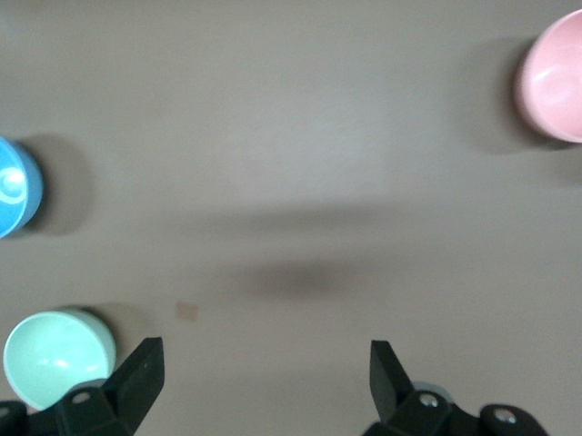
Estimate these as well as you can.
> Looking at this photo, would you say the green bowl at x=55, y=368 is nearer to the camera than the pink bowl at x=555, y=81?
no
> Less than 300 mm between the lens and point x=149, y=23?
no
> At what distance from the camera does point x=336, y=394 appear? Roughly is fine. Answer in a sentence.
Point x=336, y=394 sits 476 mm from the camera.
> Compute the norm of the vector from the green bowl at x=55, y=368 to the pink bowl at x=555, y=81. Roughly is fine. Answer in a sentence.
distance from the green bowl at x=55, y=368 to the pink bowl at x=555, y=81 is roughly 720 mm
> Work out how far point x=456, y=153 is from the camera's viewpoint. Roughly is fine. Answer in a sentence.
The distance between the lens and point x=456, y=153 is 428 mm.
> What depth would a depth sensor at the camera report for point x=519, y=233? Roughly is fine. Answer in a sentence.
Looking through the camera, point x=519, y=233 is about 435 mm away.
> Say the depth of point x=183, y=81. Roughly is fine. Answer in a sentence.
Looking through the camera, point x=183, y=81 is about 437 mm away.
